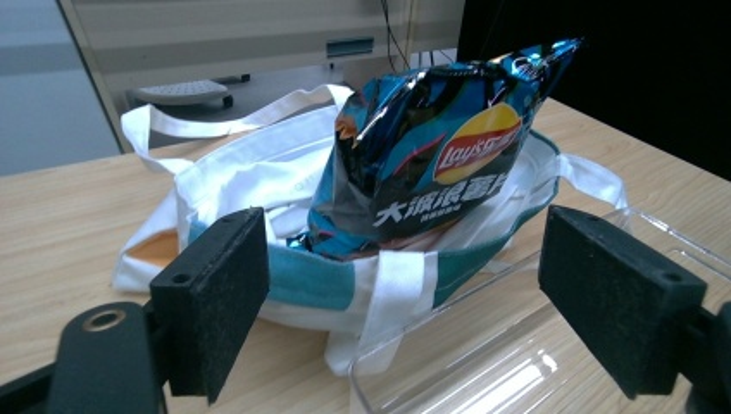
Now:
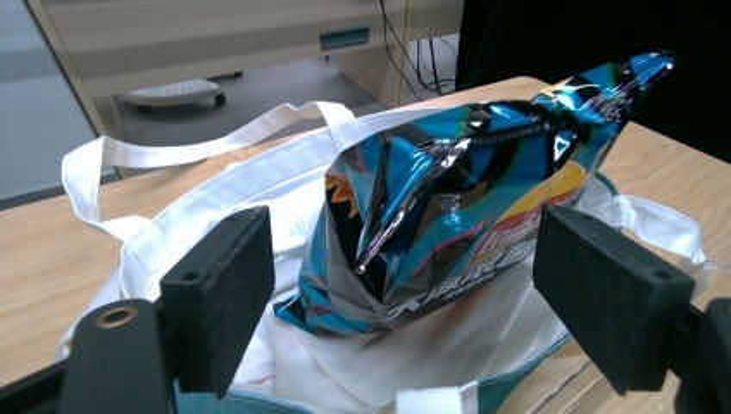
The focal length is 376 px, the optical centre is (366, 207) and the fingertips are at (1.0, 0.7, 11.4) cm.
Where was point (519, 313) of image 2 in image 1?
[480, 231]
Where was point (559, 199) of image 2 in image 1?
[501, 134]
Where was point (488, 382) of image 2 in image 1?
[445, 253]
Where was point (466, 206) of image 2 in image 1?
[429, 119]
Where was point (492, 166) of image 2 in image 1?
[444, 93]
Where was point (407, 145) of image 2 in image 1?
[391, 77]
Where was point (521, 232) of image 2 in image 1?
[472, 156]
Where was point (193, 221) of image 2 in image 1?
[225, 170]
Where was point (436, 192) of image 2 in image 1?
[408, 107]
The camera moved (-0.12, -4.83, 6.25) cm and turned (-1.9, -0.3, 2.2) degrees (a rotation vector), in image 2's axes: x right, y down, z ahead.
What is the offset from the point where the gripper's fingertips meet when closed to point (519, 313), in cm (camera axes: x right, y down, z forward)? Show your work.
Match in image 1: (480, 231)
Lens distortion: small
Corrected for the turn = (480, 231) rotated by (1.9, 0.3, -2.2) degrees = (483, 214)
Parallax in y = 214 - 313 = -99 px
Pixels from centre = 214 - 207 = 7 px
Depth = (focal length * move down - pixels from centre * move ahead) / parallax = (376 * (-4.83) - 7 * 6.25) / (-99) = (-1816.08 - 43.75) / (-99) = -1859.83 / (-99) = 18.8 cm
Right of the camera ≈ 7.8 cm
Down from the camera ≈ 5.3 cm
From the fingertips = (right, down, depth) - fingertips = (7.8, 5.3, 18.8) - (1.0, 0.7, 11.4) = (6.8, 4.6, 7.4) cm
Would closing now pinch that exact spot? no
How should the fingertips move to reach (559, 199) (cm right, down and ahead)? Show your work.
Match in image 1: (501, 134)
Lens distortion: small
Corrected for the turn = (501, 134) rotated by (1.9, 0.3, -2.2) degrees = (501, 116)
Parallax in y = 116 - 199 = -83 px
Pixels from centre = 116 - 207 = -91 px
Depth = (focal length * move down - pixels from centre * move ahead) / parallax = (376 * (-4.83) - (-91) * 6.25) / (-83) = (-1816.08 - (-568.75)) / (-83) = -1247.33 / (-83) = 15.0 cm
Right of the camera = (x - centre x) * depth / focal length = (559 - 366) * 15.0 / 376 = 7.7 cm
Down from the camera = (y - centre y) * depth / focal length = (199 - 207) * 15.0 / 376 = -0.3 cm
From the fingertips = (right, down, depth) - fingertips = (7.7, -0.3, 15.0) - (1.0, 0.7, 11.4) = (6.7, -1.0, 3.6) cm
Would closing now pinch that exact spot? no
